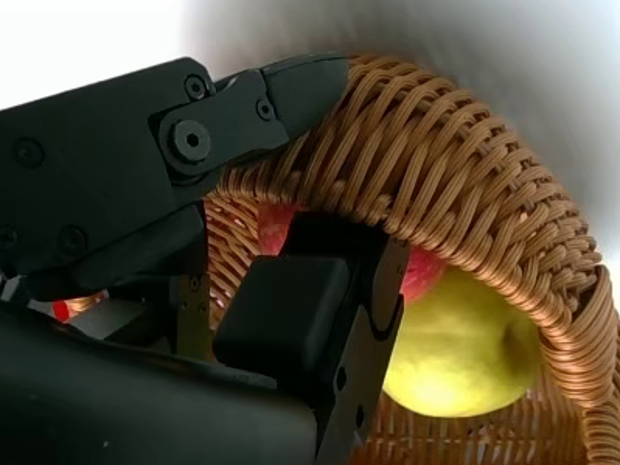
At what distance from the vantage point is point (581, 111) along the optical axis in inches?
7.92

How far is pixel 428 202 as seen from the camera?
0.436 ft

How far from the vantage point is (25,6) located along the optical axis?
0.238 metres

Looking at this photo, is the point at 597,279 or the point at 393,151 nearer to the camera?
the point at 393,151

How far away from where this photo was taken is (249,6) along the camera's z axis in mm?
204

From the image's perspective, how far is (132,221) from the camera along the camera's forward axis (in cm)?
9.0

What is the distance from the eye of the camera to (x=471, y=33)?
0.187 m

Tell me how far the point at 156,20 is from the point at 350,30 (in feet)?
0.242

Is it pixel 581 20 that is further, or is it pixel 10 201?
pixel 581 20

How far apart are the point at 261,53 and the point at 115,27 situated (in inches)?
2.32

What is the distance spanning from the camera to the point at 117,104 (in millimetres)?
91

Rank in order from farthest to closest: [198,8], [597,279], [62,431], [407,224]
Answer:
[198,8], [597,279], [407,224], [62,431]

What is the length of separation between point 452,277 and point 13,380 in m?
0.147

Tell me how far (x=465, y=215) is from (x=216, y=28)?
12.5cm

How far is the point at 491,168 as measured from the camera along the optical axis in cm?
14.4

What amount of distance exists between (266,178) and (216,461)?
0.072 metres

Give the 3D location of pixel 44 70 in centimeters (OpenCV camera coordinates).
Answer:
(-11.8, -7.2, 27.3)

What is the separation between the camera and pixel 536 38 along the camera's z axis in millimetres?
181

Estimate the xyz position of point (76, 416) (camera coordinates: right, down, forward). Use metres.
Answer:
(-0.025, 0.019, 0.064)

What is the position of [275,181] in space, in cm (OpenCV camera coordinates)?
(-0.7, -1.1, 13.6)

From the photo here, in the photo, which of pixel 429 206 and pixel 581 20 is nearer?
pixel 429 206

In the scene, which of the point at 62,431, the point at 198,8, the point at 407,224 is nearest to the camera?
the point at 62,431
